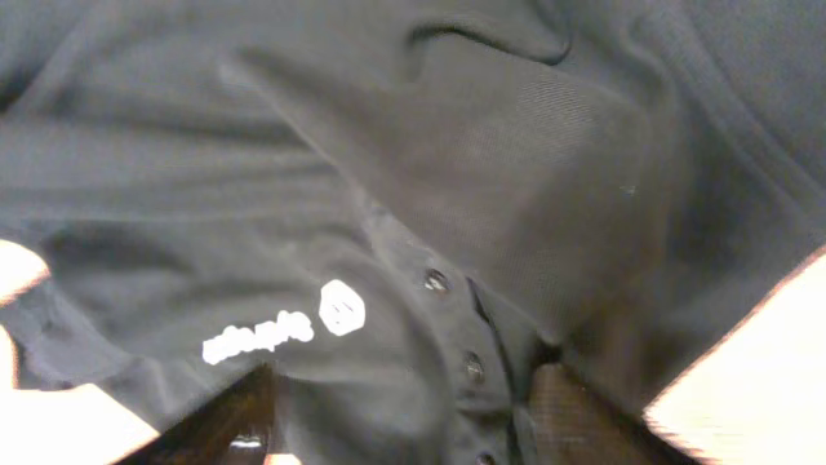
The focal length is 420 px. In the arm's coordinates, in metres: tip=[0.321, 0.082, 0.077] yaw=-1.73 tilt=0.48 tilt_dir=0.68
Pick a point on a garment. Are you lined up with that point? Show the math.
Garment: pixel (529, 165)
Where the gripper would land: (480, 297)
Gap right in the picture ~ 0.017 m
Gap up in the picture ~ 0.052 m
Picture right, in the arm's axes = (cos(yaw), sin(yaw)) = (cos(-1.73), sin(-1.73)) = (-0.159, -0.987)
Picture up, in the arm's axes = (-sin(yaw), cos(yaw)) = (0.987, -0.159)
Move = gap right * picture right + gap up * picture up = 0.017 * (-0.159, -0.987) + 0.052 * (0.987, -0.159) = (0.049, -0.025) m
New position = tip + move = (0.321, 0.082) + (0.049, -0.025) = (0.370, 0.057) m
Distance to move = sqrt(0.049**2 + (-0.025)**2) = 0.055 m
Lined up (within 0.02 m)? 0.055 >= 0.02, so no
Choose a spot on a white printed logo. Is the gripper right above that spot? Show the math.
White printed logo: pixel (342, 314)
Where the gripper would land: (480, 297)
Gap right in the picture ~ -0.062 m
Gap up in the picture ~ -0.014 m
Picture right, in the arm's axes = (cos(yaw), sin(yaw)) = (cos(-1.73), sin(-1.73)) = (-0.159, -0.987)
Picture up, in the arm's axes = (-sin(yaw), cos(yaw)) = (0.987, -0.159)
Move = gap right * picture right + gap up * picture up = -0.062 * (-0.159, -0.987) + (-0.014) * (0.987, -0.159) = (-0.004, 0.063) m
New position = tip + move = (0.321, 0.082) + (-0.004, 0.063) = (0.317, 0.145) m
Distance to move = sqrt((-0.004)**2 + 0.063**2) = 0.063 m
Lined up (within 0.02 m)? 0.063 >= 0.02, so no
